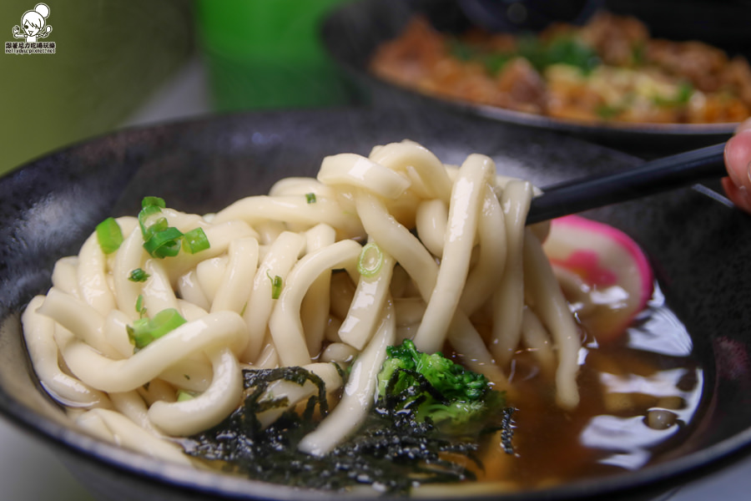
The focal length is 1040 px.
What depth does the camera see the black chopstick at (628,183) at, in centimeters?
about 23.4 centimeters
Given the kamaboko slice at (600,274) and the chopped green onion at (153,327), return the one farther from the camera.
the kamaboko slice
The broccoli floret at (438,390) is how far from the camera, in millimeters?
about 215 millimeters
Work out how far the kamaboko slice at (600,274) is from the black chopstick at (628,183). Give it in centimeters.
about 4.2 centimeters
